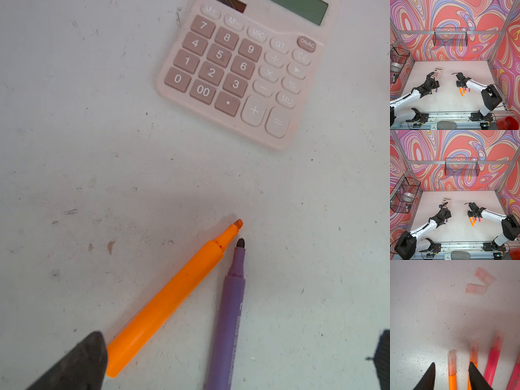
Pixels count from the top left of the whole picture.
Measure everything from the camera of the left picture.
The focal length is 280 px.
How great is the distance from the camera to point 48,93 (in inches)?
9.06

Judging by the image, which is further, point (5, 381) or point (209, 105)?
point (209, 105)

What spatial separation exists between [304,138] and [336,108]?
4.9cm

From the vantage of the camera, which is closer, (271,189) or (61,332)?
(61,332)

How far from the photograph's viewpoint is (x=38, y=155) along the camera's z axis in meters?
0.216

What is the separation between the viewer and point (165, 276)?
0.197m

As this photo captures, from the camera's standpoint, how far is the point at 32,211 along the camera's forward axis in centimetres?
20.5

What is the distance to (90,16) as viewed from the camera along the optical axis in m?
0.253

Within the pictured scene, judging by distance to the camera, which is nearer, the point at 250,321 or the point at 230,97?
the point at 250,321

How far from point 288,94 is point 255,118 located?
3.7 cm

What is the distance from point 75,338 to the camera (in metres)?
0.185

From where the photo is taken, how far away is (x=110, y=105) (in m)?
0.230

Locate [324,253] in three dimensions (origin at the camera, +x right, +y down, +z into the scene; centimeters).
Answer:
(10.3, 4.4, 20.5)

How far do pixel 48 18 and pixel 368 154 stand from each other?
29.7 cm

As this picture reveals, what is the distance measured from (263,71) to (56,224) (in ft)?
0.617

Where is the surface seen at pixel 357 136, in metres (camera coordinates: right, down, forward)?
(0.153, -0.052, 0.237)

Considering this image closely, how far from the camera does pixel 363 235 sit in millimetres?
211
